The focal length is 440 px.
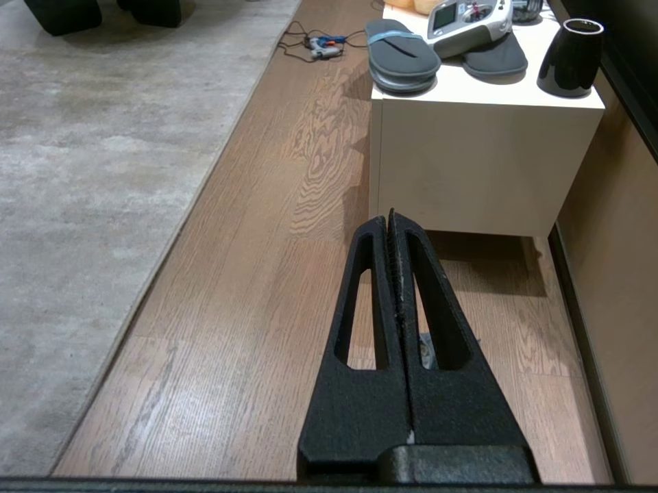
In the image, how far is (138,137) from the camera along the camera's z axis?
1399mm

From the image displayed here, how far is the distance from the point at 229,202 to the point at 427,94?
63.5cm

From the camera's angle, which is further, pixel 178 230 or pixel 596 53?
pixel 178 230

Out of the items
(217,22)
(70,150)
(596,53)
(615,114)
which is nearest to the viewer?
(596,53)

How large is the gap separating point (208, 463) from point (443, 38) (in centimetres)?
83.8

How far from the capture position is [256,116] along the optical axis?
1471mm

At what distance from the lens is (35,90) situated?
1.622 metres

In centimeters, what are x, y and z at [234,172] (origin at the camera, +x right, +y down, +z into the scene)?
(-27.0, -21.0, 127.0)

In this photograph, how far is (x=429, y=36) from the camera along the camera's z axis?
827mm

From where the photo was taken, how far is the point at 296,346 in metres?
0.883

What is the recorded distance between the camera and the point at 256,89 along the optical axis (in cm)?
159.6

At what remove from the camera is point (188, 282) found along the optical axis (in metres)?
1.003

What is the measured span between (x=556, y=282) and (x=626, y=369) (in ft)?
1.054

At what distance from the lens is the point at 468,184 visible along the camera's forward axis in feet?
2.751

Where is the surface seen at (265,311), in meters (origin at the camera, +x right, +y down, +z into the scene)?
(-0.135, 0.137, 0.941)

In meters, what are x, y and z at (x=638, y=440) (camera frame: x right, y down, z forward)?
(0.463, 0.291, 0.634)

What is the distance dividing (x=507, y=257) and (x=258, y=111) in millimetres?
943

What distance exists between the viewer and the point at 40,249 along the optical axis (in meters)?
1.085

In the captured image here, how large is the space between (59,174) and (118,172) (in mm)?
166

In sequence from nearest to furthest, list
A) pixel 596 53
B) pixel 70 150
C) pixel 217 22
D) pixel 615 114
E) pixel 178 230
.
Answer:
pixel 596 53, pixel 615 114, pixel 178 230, pixel 70 150, pixel 217 22

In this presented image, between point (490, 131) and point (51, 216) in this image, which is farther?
point (51, 216)

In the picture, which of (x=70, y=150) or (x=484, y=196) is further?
(x=70, y=150)
